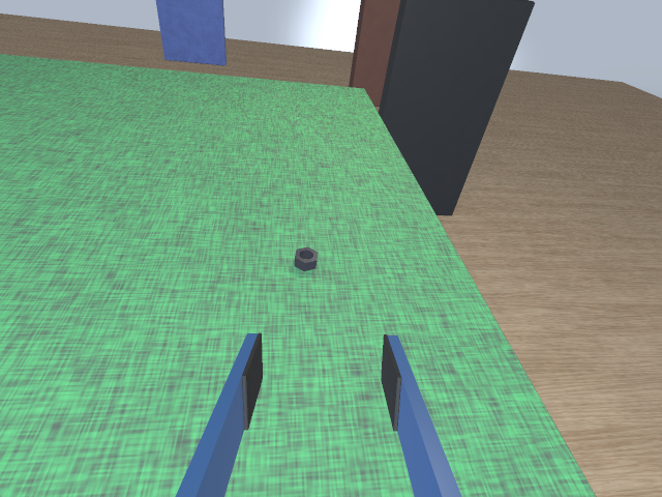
Prompt: What's the z-distance of the nut located at 305,255 from the camera in centimetres? Answer in JSON.
Response: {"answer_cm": 33.0}

Prompt: depth from camera for pixel 283,158
Report lengths in centimetres. Answer in JSON.
Response: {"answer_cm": 48.1}

Prompt: Estimate how far pixel 394,85 lies from the nut located at 305,255 in the physical scene. Report lengths in centimetres. Answer in JSON.
Response: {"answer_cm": 119.8}

Prompt: Find the distance between pixel 313,318 and the camera. Report lengths in centimetres. Answer in JSON.
Response: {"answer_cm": 28.1}

Prompt: I'd like to know the distance between pixel 481,220 and pixel 313,318. Report lengths in centimetres. Answer in JSON.
Response: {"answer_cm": 165.6}

